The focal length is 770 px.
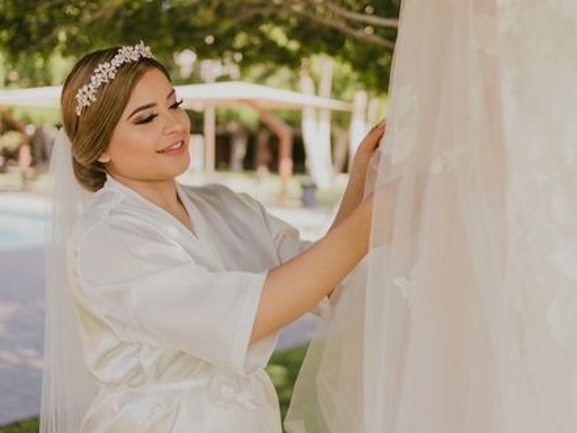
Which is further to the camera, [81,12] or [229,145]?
[229,145]

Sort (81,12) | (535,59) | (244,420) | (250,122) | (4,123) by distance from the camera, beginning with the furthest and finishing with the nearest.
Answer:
1. (250,122)
2. (4,123)
3. (81,12)
4. (244,420)
5. (535,59)

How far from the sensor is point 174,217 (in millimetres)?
2164

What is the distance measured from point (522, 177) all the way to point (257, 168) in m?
40.5

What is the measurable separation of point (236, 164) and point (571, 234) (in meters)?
39.8

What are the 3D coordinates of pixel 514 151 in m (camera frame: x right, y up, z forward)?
(0.41, 0.12, 1.41)

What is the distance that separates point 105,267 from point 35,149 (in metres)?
25.5

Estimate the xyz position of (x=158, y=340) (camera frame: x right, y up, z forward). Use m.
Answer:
(-0.32, -0.31, 1.91)

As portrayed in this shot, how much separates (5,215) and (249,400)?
1765 cm

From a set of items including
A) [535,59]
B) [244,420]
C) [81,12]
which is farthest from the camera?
[81,12]

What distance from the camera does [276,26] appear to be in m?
6.84

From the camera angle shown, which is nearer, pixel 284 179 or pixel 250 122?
pixel 284 179

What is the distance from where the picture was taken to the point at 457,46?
4.86 feet

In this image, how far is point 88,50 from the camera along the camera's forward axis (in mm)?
6665

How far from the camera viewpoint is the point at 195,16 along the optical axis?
6211 mm

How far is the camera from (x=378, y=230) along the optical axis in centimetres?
160

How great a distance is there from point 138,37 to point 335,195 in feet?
70.5

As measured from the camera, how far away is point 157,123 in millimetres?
2149

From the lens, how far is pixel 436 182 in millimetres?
1506

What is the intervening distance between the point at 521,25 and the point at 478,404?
27.7 inches

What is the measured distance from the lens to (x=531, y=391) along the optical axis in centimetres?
142

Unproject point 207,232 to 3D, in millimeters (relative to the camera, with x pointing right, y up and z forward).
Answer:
(-242, -47, 2302)

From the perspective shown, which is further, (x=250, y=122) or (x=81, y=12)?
(x=250, y=122)
